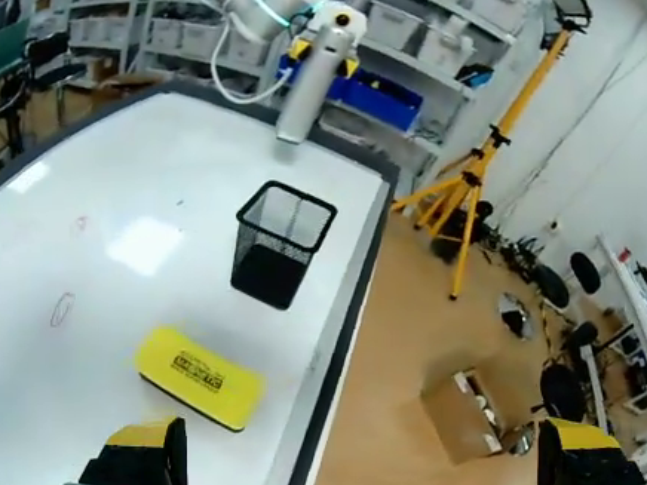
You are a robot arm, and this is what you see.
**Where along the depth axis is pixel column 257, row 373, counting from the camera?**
approx. 0.27 meters

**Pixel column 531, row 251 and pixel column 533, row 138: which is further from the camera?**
pixel column 531, row 251

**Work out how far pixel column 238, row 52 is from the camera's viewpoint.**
approx. 1.74 meters

